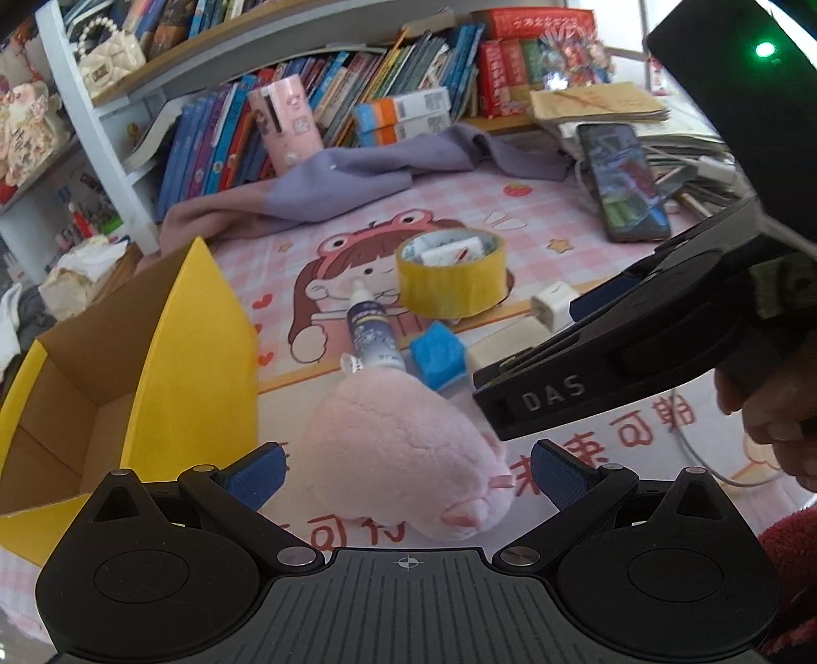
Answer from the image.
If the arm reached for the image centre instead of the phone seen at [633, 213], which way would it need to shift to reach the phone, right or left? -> Right
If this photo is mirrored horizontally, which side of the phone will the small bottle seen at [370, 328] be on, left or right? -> Right
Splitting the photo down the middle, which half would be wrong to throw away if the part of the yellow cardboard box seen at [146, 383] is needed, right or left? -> Left
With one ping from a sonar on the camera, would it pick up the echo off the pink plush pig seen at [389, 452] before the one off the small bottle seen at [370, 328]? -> Yes
